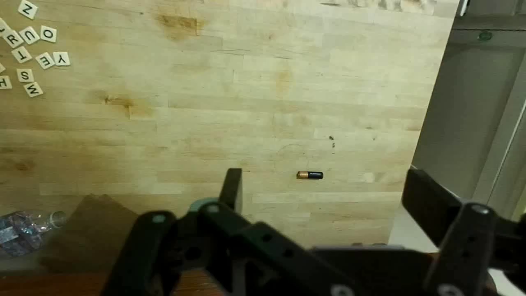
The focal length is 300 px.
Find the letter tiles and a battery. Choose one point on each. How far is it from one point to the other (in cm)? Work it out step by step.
Letter tiles: at (30, 35), depth ≈ 42.4 cm
Battery: at (309, 175), depth ≈ 60.0 cm
Difference across the image ≈ 46.9 cm
Depth difference = 60.0 − 42.4 = 17.6 cm
Total distance = √(difference across the image² + depth difference²) = √(46.9² + 17.6²) = 50.1 cm
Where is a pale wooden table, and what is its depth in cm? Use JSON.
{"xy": [247, 103], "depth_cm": 52.1}
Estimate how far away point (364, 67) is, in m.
0.535
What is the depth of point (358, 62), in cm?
53.0
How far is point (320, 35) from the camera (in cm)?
50.0
